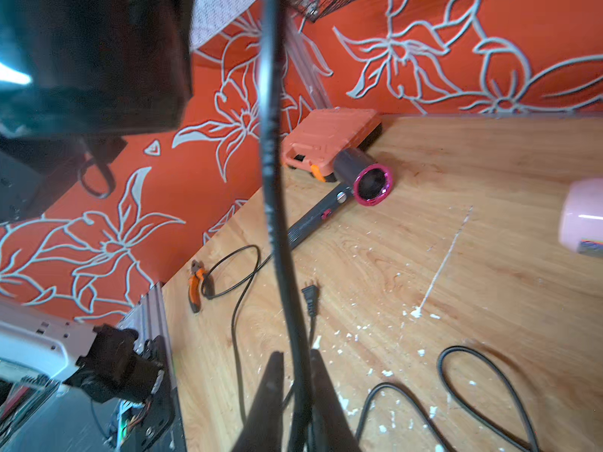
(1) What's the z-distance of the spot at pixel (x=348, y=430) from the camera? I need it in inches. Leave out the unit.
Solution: 2.4
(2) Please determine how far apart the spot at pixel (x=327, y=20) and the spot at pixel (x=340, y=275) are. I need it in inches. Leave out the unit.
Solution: 23.0
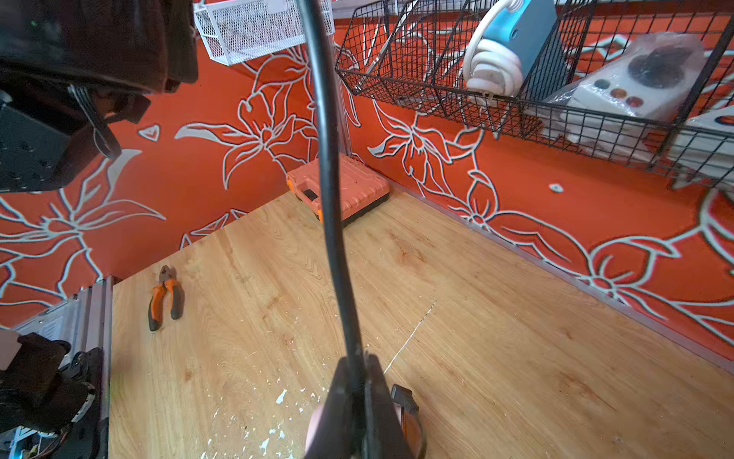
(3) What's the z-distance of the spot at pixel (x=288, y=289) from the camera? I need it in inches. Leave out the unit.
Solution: 20.9
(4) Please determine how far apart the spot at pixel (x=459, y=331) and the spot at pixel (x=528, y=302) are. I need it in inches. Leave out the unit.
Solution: 5.1
